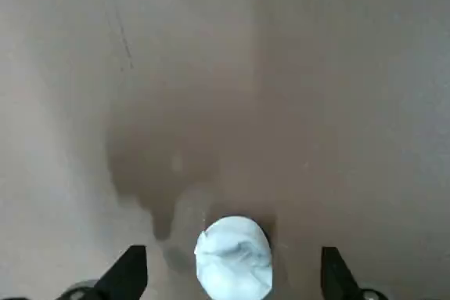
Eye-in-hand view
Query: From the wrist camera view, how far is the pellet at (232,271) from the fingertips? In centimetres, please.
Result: 1.1 cm
